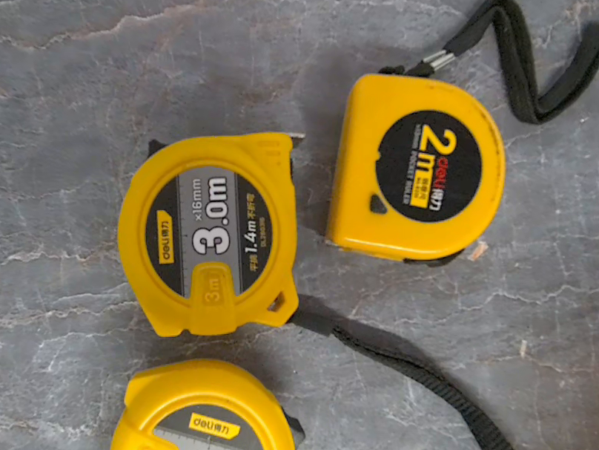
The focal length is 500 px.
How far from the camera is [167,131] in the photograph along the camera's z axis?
18.6 centimetres

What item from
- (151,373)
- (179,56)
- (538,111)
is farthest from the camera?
(538,111)

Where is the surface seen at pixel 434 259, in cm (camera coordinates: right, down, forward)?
(4.4, 1.2, 18.1)

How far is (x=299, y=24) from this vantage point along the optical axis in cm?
20.0

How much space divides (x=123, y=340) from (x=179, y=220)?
5.5cm

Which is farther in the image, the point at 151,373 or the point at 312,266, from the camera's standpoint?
the point at 312,266

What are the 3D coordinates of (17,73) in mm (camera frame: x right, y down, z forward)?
(-106, -53, 176)

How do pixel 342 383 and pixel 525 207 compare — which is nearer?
pixel 342 383

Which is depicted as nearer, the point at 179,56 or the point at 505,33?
the point at 179,56

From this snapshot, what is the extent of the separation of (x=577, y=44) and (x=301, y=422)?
0.174m

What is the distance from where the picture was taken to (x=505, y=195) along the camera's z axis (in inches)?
8.24

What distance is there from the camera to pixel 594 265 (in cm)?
21.4

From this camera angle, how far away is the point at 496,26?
0.213 meters

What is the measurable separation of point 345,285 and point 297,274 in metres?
0.019

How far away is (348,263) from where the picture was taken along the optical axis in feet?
0.639

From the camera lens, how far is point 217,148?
15.9 cm

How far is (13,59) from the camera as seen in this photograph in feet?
0.579

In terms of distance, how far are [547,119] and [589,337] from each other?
8.0cm

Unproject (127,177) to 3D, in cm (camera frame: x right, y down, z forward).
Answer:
(-6.5, -1.6, 18.1)

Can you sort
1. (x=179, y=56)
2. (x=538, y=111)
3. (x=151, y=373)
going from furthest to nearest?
(x=538, y=111), (x=179, y=56), (x=151, y=373)

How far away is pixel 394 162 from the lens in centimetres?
17.5

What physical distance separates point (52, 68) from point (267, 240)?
104 millimetres

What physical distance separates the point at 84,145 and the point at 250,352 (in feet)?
0.314
